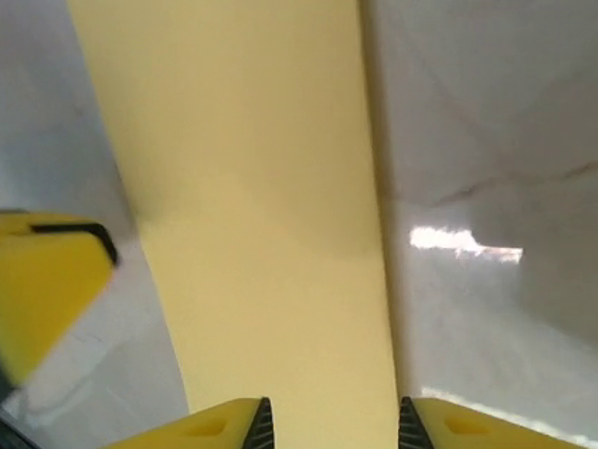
camera to the spot at pixel x=583, y=414 distance pls
In meters, please.
Estimated at 0.100 m.
the spot at pixel x=587, y=41 further than 0.04 m from cam
Yes or no?
Yes.
Distance from camera to the spot at pixel x=264, y=326 minus distance to the spot at pixel x=462, y=204: what is it? In meters, please.
The gap is 0.060 m.
